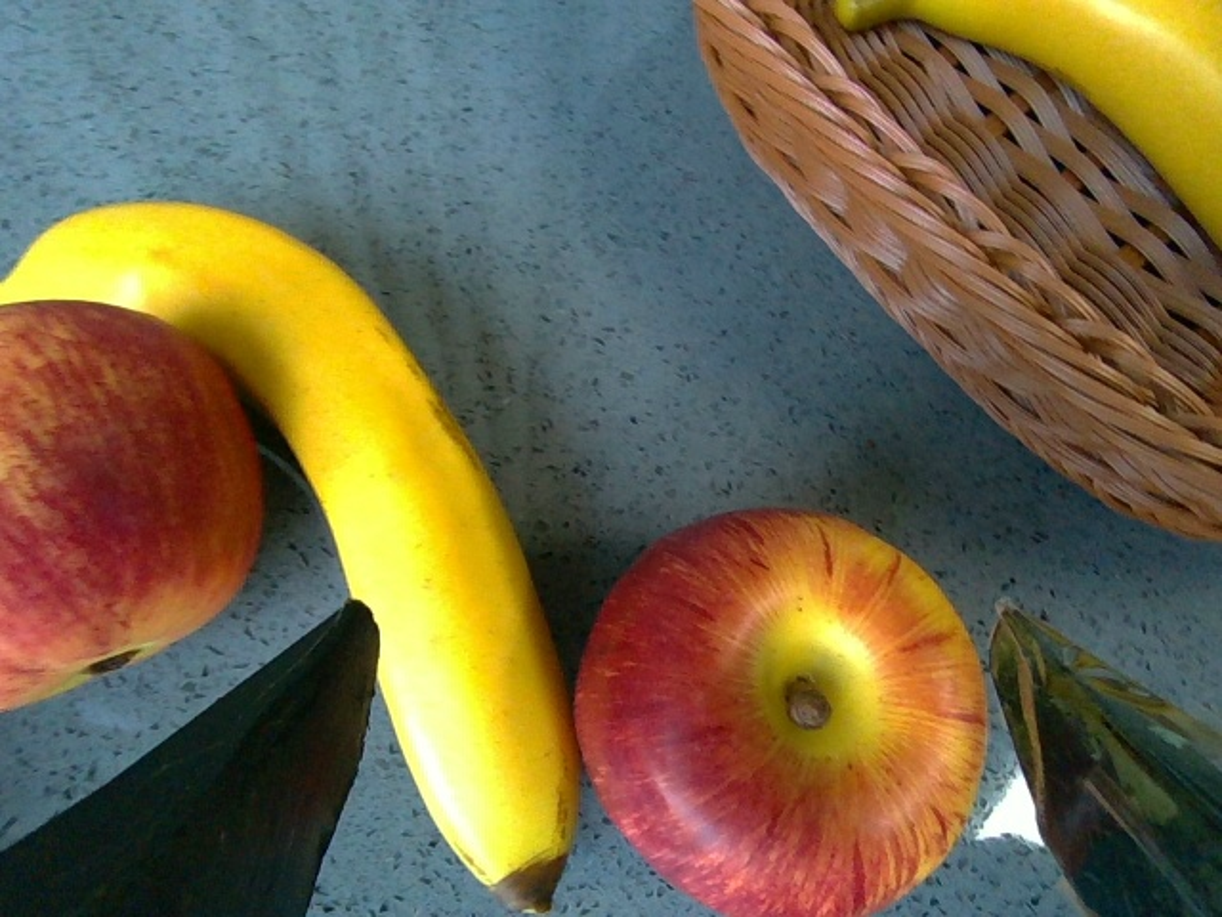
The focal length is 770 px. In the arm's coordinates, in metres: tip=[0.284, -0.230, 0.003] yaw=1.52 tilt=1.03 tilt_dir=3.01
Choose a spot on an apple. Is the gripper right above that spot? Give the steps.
Apple: pixel (783, 717)
Going straight down, the gripper lands at: (639, 674)
Gap right in the picture: about 0.024 m
Gap up in the picture: about -0.006 m
Picture right, in the arm's axes = (cos(yaw), sin(yaw)) = (cos(1.52), sin(1.52)) = (0.051, 0.999)
Picture up, in the arm's axes = (-sin(yaw), cos(yaw)) = (-0.999, 0.051)
Move = gap right * picture right + gap up * picture up = 0.024 * (0.051, 0.999) + (-0.006) * (-0.999, 0.051) = (0.007, 0.024) m
New position = tip + move = (0.284, -0.230) + (0.007, 0.024) = (0.291, -0.206) m
Length of the move = sqrt(0.007^2 + 0.024^2) = 0.025 m
Lined up (within 0.02 m)? 0.025 >= 0.02, so no
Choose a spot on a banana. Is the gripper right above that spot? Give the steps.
Banana: pixel (472, 686)
Going straight down, the gripper lands at: (639, 674)
Gap right in the picture: about -0.027 m
Gap up in the picture: about 0.003 m
Picture right, in the arm's axes = (cos(yaw), sin(yaw)) = (cos(1.52), sin(1.52)) = (0.051, 0.999)
Picture up, in the arm's axes = (-sin(yaw), cos(yaw)) = (-0.999, 0.051)
Move = gap right * picture right + gap up * picture up = -0.027 * (0.051, 0.999) + 0.003 * (-0.999, 0.051) = (-0.004, -0.027) m
New position = tip + move = (0.284, -0.230) + (-0.004, -0.027) = (0.280, -0.257) m
Length of the move = sqrt((-0.004)^2 + (-0.027)^2) = 0.027 m
Lined up (within 0.02 m)? 0.027 >= 0.02, so no
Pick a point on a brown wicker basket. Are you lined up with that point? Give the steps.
Brown wicker basket: pixel (1079, 306)
Going straight down, the gripper lands at: (639, 674)
Gap right in the picture: about 0.091 m
Gap up in the picture: about 0.077 m
Picture right, in the arm's axes = (cos(yaw), sin(yaw)) = (cos(1.52), sin(1.52)) = (0.051, 0.999)
Picture up, in the arm's axes = (-sin(yaw), cos(yaw)) = (-0.999, 0.051)
Move = gap right * picture right + gap up * picture up = 0.091 * (0.051, 0.999) + 0.077 * (-0.999, 0.051) = (-0.072, 0.095) m
New position = tip + move = (0.284, -0.230) + (-0.072, 0.095) = (0.212, -0.135) m
Length of the move = sqrt((-0.072)^2 + 0.095^2) = 0.119 m
Lined up (within 0.02 m)? 0.119 >= 0.02, so no
